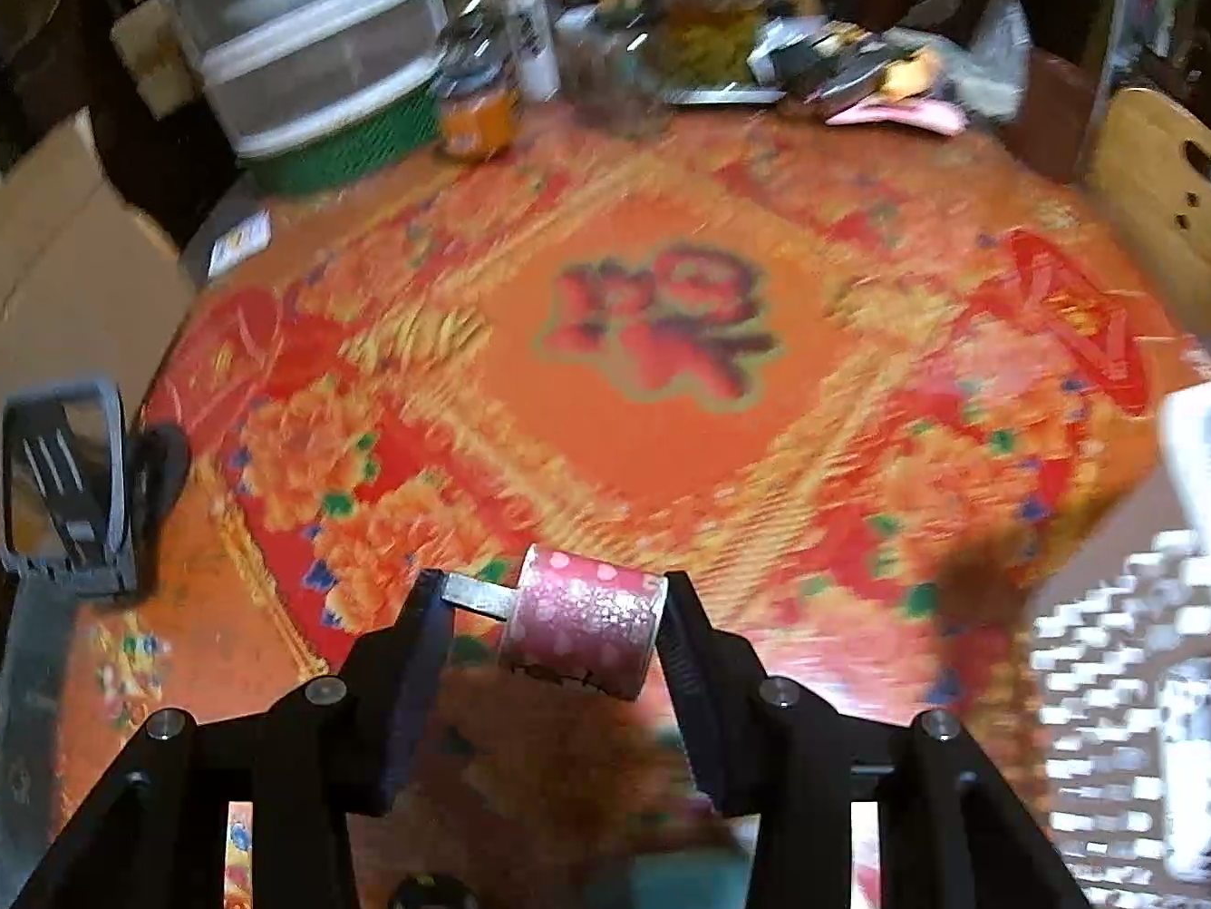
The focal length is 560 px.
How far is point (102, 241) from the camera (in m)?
0.29
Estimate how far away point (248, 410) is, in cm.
31.5
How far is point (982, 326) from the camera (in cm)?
25.6
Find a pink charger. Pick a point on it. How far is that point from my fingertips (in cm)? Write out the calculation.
Where the fingertips would meet: pixel (550, 584), depth ≈ 13.1 cm
Pink charger: pixel (583, 626), depth ≈ 10.4 cm
Forward = object depth − fingertip depth = 10.4 − 13.1 = -2.7 cm
Right of the fingertips ≈ 0.6 cm
Down from the fingertips ≈ 0.2 cm
Straight-line distance = √(forward² + right² + down²) = √((-2.7)² + 0.6² + 0.2²) = 2.8 cm
